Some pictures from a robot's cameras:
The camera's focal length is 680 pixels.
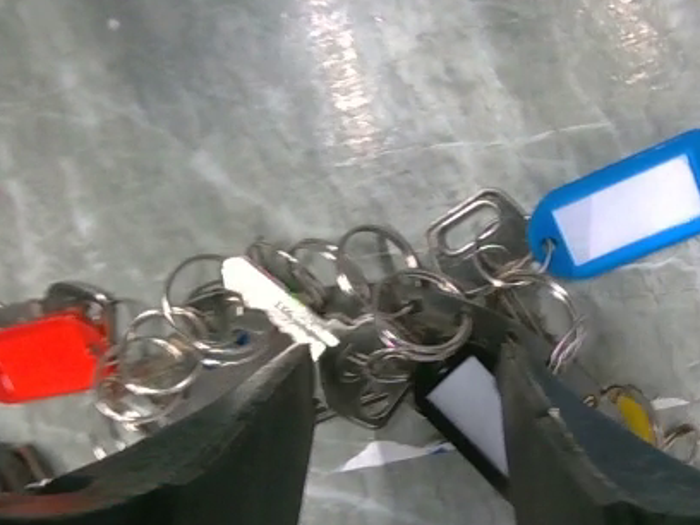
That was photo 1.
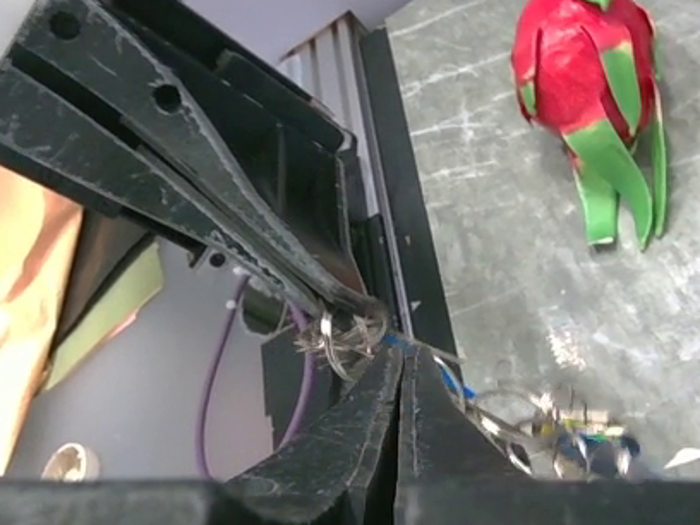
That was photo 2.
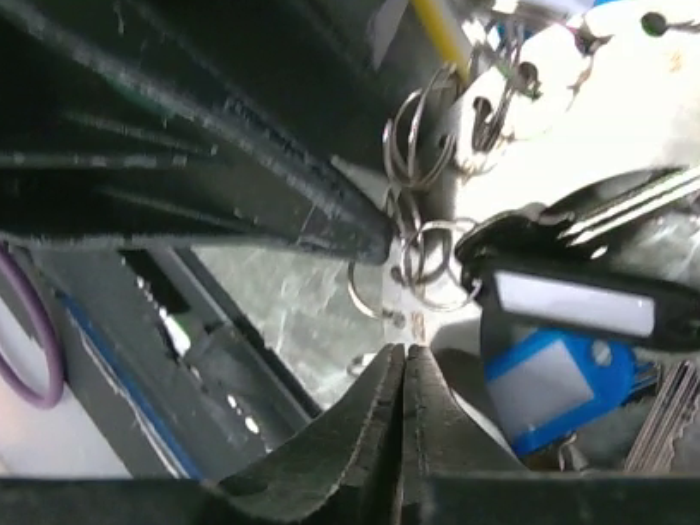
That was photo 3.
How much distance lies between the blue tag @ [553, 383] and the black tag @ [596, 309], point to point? Approx. 3 cm.
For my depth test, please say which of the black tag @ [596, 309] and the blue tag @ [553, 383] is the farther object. The blue tag.
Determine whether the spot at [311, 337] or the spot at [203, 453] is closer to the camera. The spot at [311, 337].
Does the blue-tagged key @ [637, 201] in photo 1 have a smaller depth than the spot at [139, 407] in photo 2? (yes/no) Yes.
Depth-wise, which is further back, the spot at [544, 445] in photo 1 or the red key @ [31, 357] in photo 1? The red key @ [31, 357] in photo 1.
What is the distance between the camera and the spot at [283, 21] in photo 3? Approx. 13 cm.
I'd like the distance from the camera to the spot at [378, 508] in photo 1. Approx. 18 cm.
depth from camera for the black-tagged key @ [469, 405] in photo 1 Approx. 15 cm.
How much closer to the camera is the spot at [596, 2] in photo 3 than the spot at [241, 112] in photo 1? 6 cm.
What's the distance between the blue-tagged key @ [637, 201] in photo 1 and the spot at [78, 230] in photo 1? Approx. 14 cm.
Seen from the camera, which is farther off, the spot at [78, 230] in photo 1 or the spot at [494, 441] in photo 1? The spot at [78, 230] in photo 1.
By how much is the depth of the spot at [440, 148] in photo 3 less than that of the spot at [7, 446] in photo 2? 55 cm.
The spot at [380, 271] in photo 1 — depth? Approx. 16 cm.
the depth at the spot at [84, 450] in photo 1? Approx. 20 cm.
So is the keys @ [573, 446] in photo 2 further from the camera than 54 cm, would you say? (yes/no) No.
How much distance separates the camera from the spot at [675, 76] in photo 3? Approx. 10 cm.
